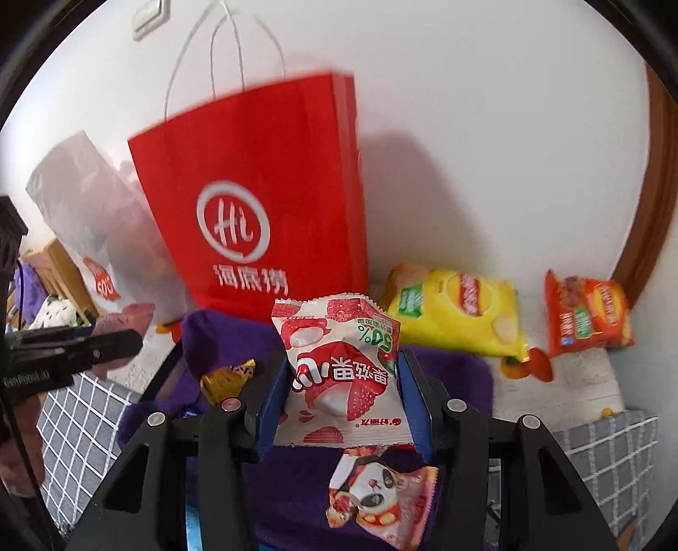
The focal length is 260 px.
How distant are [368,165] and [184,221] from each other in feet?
0.719

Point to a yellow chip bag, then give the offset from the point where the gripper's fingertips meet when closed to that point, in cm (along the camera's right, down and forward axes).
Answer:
(458,314), offset (12.4, -0.8, 13.8)

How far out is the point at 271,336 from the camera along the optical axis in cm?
28.1

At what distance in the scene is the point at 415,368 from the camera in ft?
0.316

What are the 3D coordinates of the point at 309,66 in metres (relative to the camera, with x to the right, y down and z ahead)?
(-0.040, -0.257, 0.219)

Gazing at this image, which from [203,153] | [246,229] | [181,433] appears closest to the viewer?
[181,433]

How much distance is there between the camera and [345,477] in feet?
0.468

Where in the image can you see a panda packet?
[379, 499]

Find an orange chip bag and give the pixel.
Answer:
(587, 314)

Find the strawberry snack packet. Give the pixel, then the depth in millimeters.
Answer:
[342, 373], 98 millimeters

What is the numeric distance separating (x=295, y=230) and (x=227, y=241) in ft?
0.259

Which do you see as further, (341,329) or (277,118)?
(277,118)

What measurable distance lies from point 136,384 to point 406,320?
1.174 feet

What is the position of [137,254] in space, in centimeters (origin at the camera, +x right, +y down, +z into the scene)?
(-27.1, -4.5, 26.2)

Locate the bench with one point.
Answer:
(606,449)

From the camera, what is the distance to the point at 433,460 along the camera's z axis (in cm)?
6.2

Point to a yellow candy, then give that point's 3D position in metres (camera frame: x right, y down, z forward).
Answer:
(226,377), at (-0.112, 0.084, 0.222)

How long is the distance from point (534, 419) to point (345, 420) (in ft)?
0.232

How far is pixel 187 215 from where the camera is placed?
0.223m

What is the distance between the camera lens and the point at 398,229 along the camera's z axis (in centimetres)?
33.3

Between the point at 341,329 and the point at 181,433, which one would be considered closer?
the point at 181,433

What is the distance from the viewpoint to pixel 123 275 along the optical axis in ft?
0.834

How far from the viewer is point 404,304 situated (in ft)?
0.907
